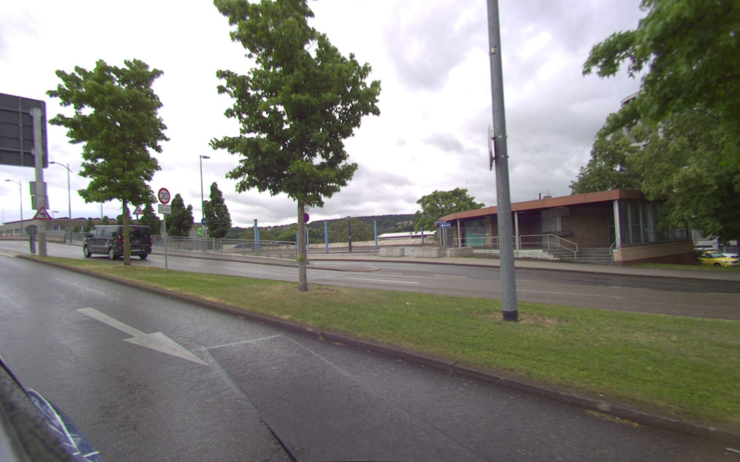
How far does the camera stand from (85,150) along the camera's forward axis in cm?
1449

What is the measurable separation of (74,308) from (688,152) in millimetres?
22635

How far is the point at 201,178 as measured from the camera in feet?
101

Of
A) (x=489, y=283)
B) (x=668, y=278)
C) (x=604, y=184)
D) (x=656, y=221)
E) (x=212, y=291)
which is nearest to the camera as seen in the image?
(x=212, y=291)

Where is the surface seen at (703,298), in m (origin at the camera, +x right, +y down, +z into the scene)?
(9.47, 1.86, 10.73)

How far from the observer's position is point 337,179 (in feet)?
29.4

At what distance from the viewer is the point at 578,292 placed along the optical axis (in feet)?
38.3

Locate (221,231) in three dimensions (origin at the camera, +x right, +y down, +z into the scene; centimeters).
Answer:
(-1027, 11, 2759)

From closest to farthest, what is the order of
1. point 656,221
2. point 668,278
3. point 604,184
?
point 668,278
point 656,221
point 604,184

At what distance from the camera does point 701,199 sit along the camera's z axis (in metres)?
17.1

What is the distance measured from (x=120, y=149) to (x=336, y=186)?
1018 centimetres

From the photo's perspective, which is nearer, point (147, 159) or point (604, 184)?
point (147, 159)

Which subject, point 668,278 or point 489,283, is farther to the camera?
point 668,278

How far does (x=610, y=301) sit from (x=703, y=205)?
35.3 feet

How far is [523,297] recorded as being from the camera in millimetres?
10597

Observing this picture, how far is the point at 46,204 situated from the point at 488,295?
23.6m

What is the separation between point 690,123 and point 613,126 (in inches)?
701

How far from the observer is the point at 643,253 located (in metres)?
20.4

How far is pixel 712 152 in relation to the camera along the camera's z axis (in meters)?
16.3

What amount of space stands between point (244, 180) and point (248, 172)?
936mm

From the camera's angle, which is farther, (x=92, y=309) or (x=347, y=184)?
(x=347, y=184)

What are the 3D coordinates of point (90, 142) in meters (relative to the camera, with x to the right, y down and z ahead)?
(-10.21, -3.16, 14.35)

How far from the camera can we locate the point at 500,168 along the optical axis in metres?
6.06
